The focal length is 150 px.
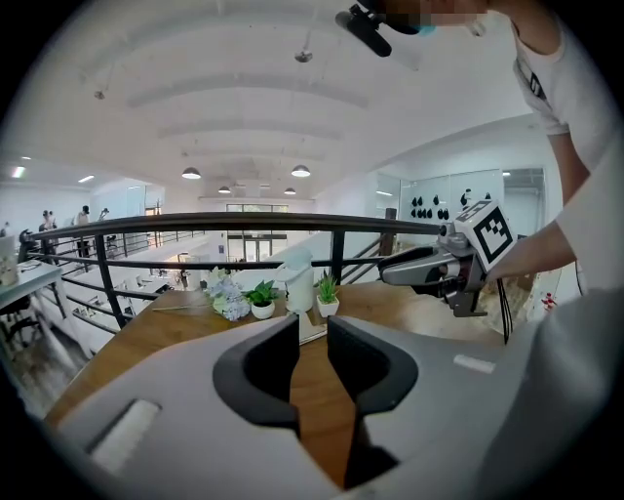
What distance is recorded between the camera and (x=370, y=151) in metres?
2.651

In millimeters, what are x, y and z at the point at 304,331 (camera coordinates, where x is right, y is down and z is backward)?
(-22, 199, -323)

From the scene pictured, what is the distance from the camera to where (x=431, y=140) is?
139.5 centimetres

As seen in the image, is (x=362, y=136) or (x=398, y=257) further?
(x=362, y=136)

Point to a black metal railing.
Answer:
[194,224]

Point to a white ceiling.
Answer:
(244,97)

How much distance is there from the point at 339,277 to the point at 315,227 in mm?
296

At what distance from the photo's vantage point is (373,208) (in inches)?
134.36

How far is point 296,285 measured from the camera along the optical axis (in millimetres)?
382

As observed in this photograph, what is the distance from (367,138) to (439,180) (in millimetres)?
2149

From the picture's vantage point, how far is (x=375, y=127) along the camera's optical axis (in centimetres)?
234.8

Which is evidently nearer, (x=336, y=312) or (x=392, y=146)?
(x=336, y=312)

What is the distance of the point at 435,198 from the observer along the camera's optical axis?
120.75 inches

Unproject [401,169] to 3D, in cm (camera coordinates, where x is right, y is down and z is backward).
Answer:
(224.0, -202.0, -320.0)

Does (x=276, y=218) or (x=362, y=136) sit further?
(x=362, y=136)

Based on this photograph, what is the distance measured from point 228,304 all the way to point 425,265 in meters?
0.412

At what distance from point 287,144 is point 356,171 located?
2.039 m

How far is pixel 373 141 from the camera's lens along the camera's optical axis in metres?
2.504

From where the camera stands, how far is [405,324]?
0.338m
